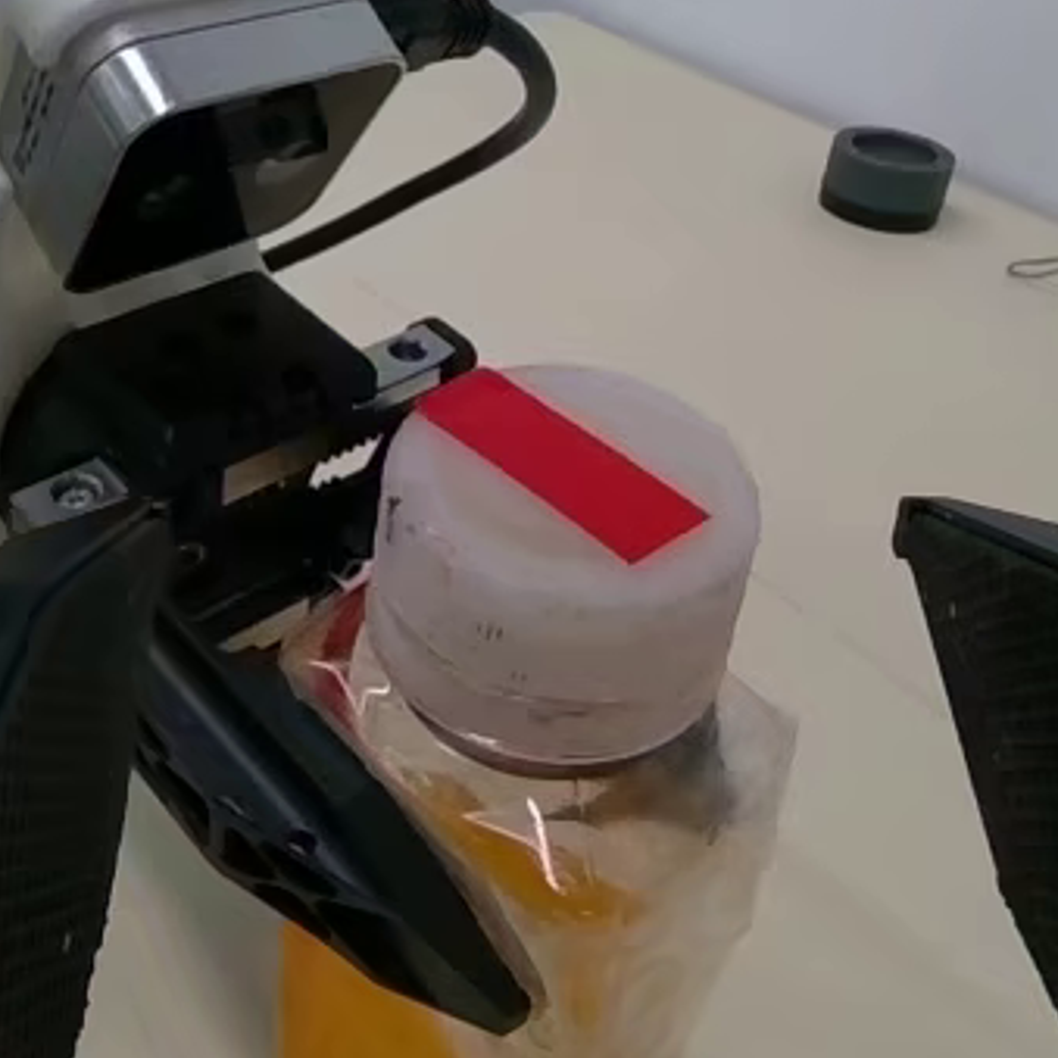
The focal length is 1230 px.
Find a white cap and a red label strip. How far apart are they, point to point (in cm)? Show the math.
White cap: at (557, 653), depth ≈ 12.2 cm
Red label strip: at (541, 450), depth ≈ 13.3 cm
Difference across the image ≈ 2.0 cm
Depth difference = 13.3 − 12.2 = 1.1 cm
Total distance = √(difference across the image² + depth difference²) = √(2.0² + 1.1²) = 2.3 cm
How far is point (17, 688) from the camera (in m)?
0.070
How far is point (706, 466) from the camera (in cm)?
13.3
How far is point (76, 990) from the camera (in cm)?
7.8
